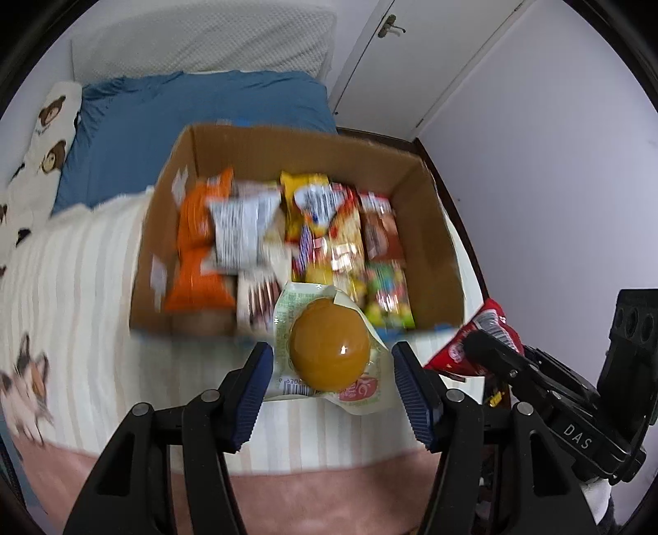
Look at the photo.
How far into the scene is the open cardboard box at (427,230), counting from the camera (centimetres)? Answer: I'd estimate 30.3 centimetres.
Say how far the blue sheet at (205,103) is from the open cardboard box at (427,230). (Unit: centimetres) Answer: 101.9 centimetres or so.
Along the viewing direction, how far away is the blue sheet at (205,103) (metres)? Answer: Depth: 0.755 metres.
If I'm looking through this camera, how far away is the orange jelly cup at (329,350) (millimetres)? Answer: Maybe 105 millimetres.
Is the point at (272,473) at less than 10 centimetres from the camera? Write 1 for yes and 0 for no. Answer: 0
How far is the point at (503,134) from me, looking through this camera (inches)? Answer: It's 44.2 inches away.
